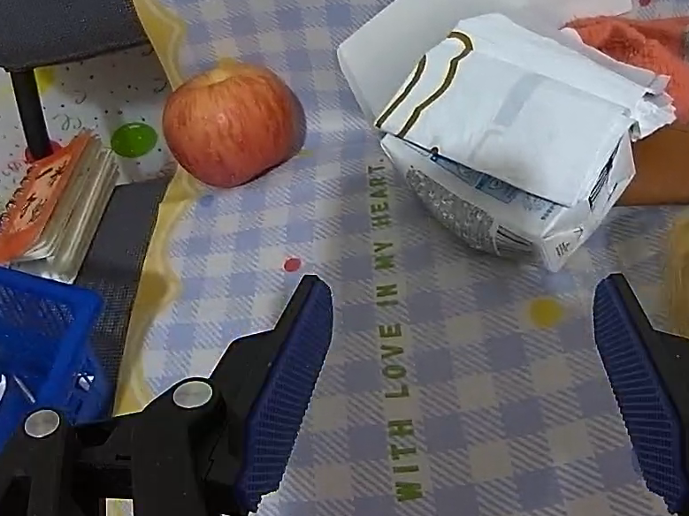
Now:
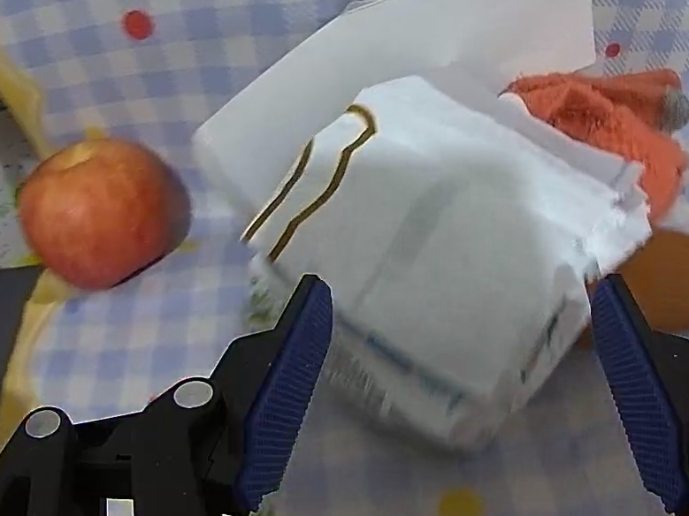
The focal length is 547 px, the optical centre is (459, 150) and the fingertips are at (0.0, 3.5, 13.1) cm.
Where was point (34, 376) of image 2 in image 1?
[172, 258]
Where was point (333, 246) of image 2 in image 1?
[449, 123]
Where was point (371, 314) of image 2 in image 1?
[481, 164]
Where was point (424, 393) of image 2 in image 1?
[522, 212]
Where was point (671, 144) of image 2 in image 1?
out of view
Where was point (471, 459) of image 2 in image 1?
[553, 273]
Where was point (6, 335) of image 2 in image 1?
[142, 229]
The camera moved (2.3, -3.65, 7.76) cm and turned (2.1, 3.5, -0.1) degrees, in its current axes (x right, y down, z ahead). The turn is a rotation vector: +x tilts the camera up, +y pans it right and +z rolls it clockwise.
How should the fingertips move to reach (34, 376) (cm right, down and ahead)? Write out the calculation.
In image 1: (172, 258)
Lens distortion: too large to triangulate
Depth ≈ 18.1 cm
Right of the camera ≈ -19.9 cm
Down from the camera ≈ 10.6 cm
From the fingertips = (right, down, depth) − fingertips = (-19.9, 10.6, 18.1) − (0.0, 3.5, 13.1) = (-19.9, 7.1, 5.0) cm
Between the fingers? no
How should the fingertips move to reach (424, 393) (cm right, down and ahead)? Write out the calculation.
In image 1: (522, 212)
Lens distortion: too large to triangulate
Depth ≈ 14.8 cm
Right of the camera ≈ -1.0 cm
Down from the camera ≈ 7.1 cm
From the fingertips = (right, down, depth) − fingertips = (-1.0, 7.1, 14.8) − (0.0, 3.5, 13.1) = (-1.0, 3.6, 1.7) cm
Between the fingers? no
